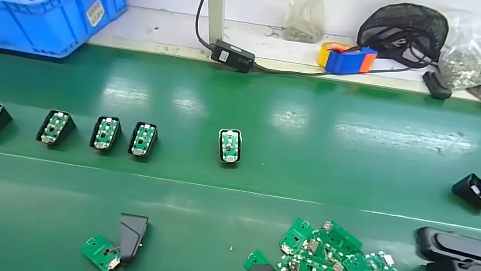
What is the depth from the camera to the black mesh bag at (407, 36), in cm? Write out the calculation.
Opposite edges: (365, 20), (443, 45)
Actual size across the view ≈ 26.9 cm
Apparent size = √((443 - 365)² + (45 - 20)²) = 82 px
Focal length ≈ 230 px
Depth = focal length × actual size / apparent size = 230 × 26.9 / 82 = 75.5 cm
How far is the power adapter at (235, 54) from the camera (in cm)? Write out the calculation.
Opposite edges: (213, 48), (252, 65)
Actual size across the view ≈ 12.0 cm
Apparent size = √((252 - 213)² + (65 - 48)²) = 43 px
Depth = focal length × actual size / apparent size = 230 × 12.0 / 43 = 64.2 cm
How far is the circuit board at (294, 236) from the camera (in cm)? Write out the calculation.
Opposite edges: (307, 222), (283, 252)
Actual size across the view ≈ 6.4 cm
Apparent size = √((307 - 283)² + (252 - 222)²) = 38 px
Depth = focal length × actual size / apparent size = 230 × 6.4 / 38 = 38.7 cm
